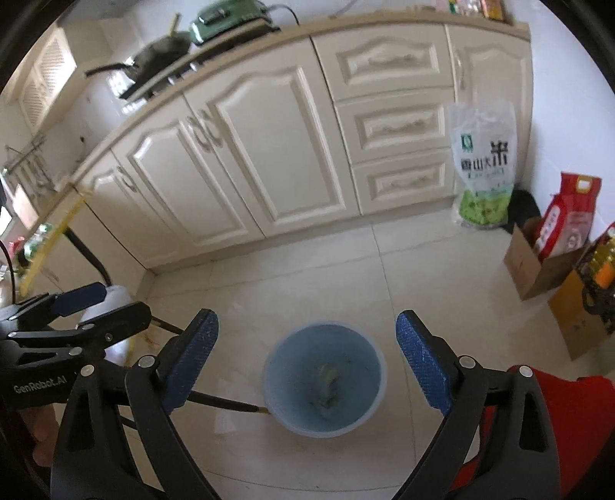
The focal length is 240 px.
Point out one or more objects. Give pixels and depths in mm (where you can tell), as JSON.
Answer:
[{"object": "red sleeve", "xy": [569, 423]}, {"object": "pale blue bin", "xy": [285, 369], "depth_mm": 495}]

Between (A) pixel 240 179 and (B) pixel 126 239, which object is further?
(B) pixel 126 239

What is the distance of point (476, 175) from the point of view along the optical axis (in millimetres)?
616

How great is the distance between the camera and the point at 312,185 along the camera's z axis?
806 mm

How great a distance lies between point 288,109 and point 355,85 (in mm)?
207

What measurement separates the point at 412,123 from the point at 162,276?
56.17 inches

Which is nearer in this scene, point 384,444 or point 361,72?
point 384,444

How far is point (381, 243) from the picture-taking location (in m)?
0.90

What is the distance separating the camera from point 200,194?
32.15 inches

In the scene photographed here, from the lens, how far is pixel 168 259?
1.09m

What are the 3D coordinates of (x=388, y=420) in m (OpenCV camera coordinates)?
(0.218, 0.452, 0.484)

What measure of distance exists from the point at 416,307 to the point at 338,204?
460 millimetres

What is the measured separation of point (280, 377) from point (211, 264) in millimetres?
806

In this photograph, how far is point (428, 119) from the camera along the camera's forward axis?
60.4cm

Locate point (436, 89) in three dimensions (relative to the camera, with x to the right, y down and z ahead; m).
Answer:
(0.393, -0.485, 0.522)

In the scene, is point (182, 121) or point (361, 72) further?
point (182, 121)

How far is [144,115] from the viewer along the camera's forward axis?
555 millimetres

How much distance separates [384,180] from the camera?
79.0cm
